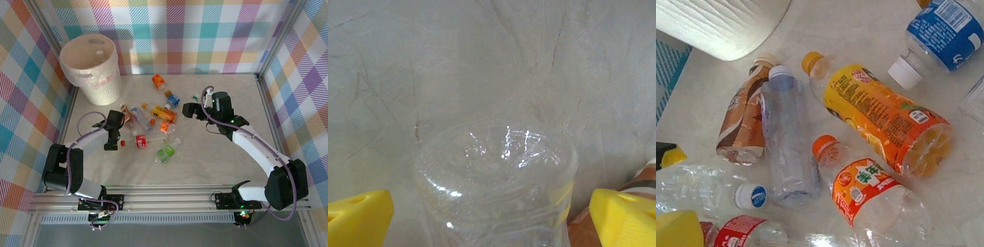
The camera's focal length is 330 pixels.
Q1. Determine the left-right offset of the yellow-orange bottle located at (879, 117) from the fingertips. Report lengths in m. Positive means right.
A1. 0.016

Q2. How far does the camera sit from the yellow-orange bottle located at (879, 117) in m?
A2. 0.288

